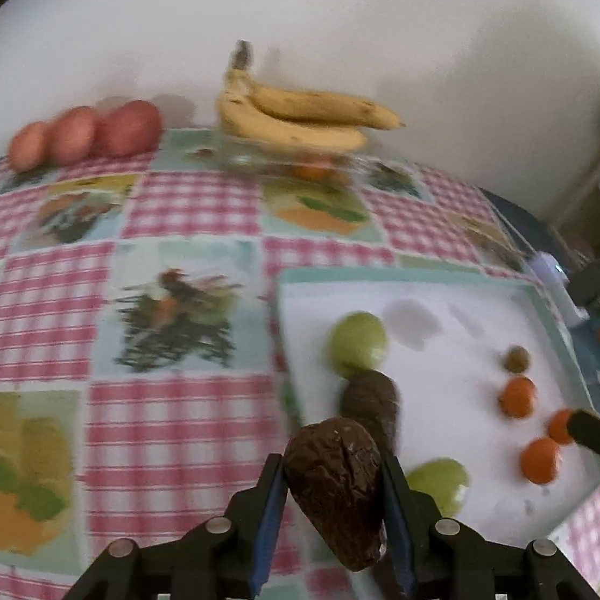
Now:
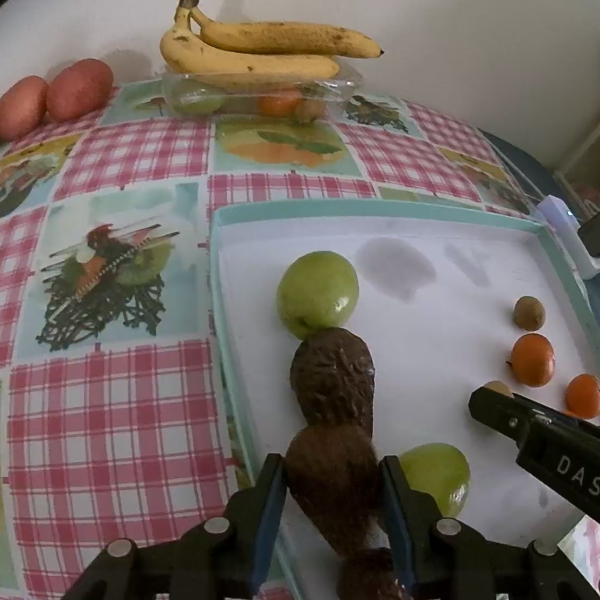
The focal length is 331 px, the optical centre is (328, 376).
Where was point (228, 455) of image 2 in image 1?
hidden
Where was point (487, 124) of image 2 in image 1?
[488, 182]
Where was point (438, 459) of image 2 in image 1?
[443, 469]
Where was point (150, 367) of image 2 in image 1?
[224, 393]
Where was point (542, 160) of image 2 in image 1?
[537, 214]
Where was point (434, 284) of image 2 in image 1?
[441, 336]
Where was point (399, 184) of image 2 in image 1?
[414, 251]
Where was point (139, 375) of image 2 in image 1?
[214, 398]
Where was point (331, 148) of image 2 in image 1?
[358, 216]
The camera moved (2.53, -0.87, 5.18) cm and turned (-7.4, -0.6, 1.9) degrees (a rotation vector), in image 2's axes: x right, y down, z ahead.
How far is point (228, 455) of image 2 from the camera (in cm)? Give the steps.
In image 1: hidden, so can't triangulate
Depth by eye ~ 14.4 cm
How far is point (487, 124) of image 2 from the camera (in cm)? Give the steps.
In image 1: (488, 182)
Lens distortion: too large to triangulate
Depth by eye ~ 38.5 cm
